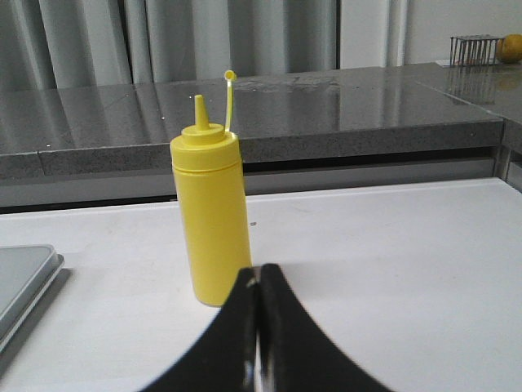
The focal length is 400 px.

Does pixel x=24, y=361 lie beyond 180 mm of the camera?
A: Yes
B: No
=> A
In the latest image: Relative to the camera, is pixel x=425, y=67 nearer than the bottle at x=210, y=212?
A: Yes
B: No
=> B
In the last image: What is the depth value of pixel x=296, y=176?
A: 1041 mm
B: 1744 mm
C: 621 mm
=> C
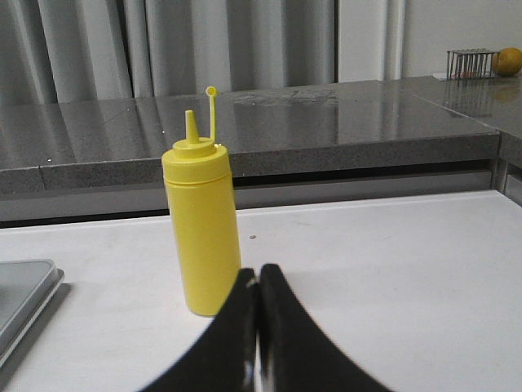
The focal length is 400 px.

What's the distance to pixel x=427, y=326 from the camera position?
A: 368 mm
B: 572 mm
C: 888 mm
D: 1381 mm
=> A
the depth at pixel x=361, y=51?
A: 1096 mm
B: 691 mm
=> A
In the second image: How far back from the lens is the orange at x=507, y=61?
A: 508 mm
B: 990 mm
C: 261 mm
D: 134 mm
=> B
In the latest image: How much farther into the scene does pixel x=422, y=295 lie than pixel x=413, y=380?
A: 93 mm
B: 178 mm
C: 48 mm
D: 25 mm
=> A
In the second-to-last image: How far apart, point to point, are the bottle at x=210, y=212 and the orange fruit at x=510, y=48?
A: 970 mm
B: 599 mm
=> A
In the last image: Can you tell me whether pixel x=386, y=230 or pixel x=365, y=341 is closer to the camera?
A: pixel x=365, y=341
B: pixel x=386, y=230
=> A
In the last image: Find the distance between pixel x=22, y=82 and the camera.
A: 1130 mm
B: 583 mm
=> A
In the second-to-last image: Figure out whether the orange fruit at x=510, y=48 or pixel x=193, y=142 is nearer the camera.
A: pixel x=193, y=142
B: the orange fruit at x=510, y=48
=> A
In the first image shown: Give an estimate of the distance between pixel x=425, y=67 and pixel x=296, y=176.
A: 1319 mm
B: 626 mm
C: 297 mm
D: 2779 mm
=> B
